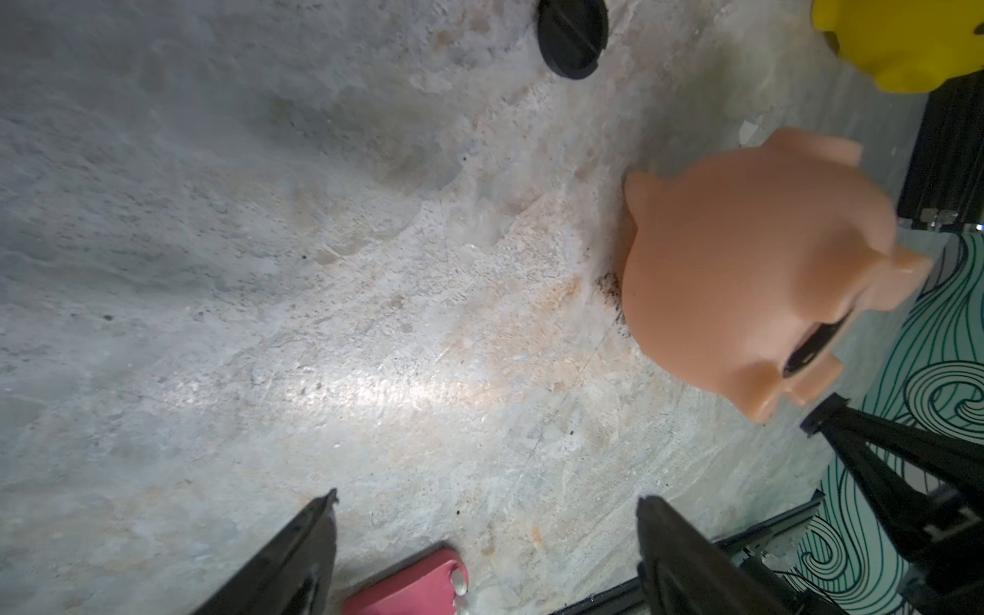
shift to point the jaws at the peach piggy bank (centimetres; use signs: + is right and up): (11.1, 4.6)
